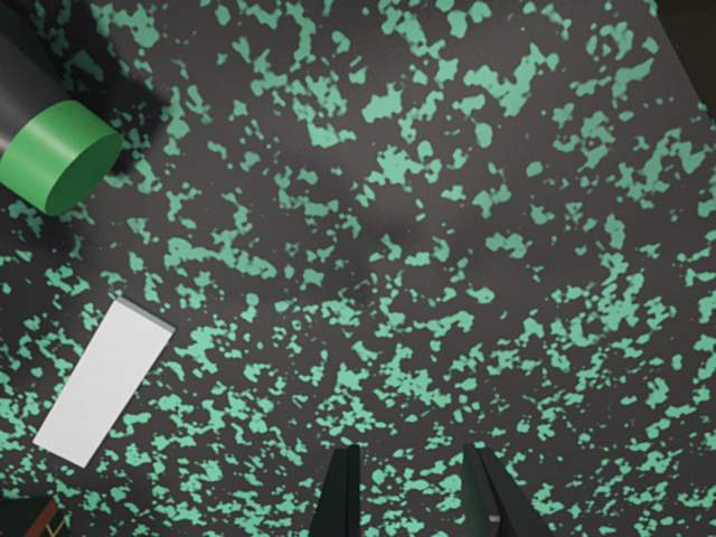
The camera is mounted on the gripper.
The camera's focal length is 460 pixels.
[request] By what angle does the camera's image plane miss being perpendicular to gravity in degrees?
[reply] 23°
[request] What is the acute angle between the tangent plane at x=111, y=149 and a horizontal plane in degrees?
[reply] 90°
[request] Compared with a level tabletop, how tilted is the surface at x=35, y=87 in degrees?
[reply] 72°
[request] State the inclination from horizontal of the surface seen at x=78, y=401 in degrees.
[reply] 0°
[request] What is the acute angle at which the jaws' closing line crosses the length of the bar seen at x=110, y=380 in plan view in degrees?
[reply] 53°
